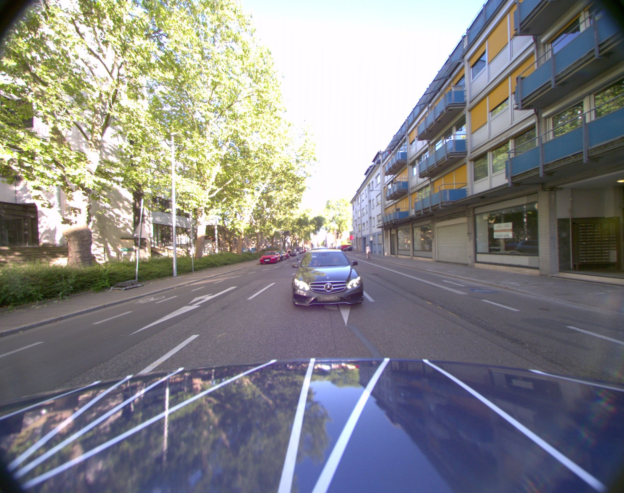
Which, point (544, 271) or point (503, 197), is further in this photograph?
point (503, 197)

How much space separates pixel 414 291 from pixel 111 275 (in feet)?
40.3

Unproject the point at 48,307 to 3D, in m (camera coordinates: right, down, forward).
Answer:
(-8.57, 1.87, 7.09)

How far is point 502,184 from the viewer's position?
33.7 ft

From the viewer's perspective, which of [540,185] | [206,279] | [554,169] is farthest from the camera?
[206,279]

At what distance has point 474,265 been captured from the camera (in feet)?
39.9

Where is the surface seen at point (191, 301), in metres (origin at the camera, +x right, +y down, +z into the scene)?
(-4.24, 1.84, 7.65)

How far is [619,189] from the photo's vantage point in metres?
7.94

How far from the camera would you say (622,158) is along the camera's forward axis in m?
5.39

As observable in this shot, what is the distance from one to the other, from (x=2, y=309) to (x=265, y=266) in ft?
52.2

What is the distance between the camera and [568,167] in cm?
625

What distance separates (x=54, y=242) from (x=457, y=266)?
91.2 ft

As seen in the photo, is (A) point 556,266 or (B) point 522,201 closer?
(A) point 556,266

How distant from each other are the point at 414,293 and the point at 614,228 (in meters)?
7.75

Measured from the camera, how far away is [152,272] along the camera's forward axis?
11.8 metres

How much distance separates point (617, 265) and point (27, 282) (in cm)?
2033

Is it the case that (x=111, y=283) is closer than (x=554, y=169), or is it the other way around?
(x=554, y=169)

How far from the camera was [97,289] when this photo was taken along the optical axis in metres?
8.73

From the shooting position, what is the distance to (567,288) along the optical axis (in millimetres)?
6909

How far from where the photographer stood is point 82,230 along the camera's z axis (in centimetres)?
881

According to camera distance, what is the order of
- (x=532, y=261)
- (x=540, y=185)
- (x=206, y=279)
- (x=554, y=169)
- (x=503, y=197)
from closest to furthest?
(x=554, y=169)
(x=540, y=185)
(x=532, y=261)
(x=503, y=197)
(x=206, y=279)

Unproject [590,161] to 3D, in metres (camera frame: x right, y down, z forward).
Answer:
(7.25, -2.28, 5.72)

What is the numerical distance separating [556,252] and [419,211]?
8.06m
